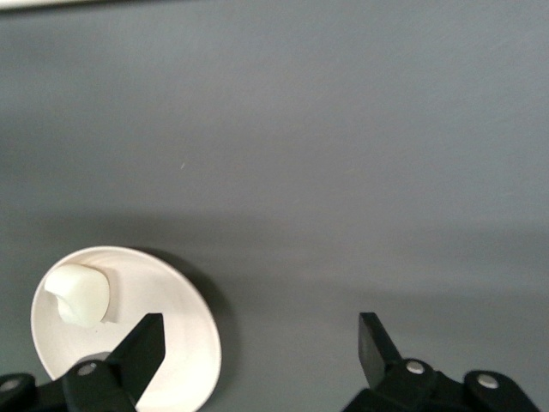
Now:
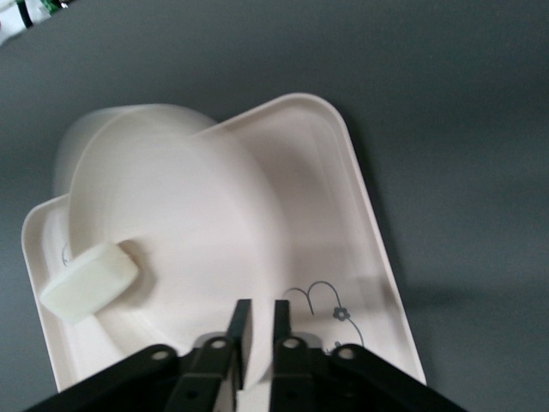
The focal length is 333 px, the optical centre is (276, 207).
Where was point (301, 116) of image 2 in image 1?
out of view
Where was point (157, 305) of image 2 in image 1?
out of view
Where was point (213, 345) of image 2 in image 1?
on the gripper
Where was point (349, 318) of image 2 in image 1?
out of view
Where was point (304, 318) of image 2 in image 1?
out of view
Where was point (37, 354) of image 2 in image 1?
out of view
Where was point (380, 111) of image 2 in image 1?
out of view
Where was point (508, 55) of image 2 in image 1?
out of view
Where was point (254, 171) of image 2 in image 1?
out of view
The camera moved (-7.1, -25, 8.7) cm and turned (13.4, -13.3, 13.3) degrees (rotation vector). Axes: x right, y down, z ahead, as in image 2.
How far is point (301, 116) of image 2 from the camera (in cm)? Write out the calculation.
Same point in image 1: out of view, so can't triangulate
Depth by eye ≈ 22.5 cm
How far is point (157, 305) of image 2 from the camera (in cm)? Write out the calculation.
Same point in image 1: out of view, so can't triangulate
Depth by eye ≈ 26.7 cm
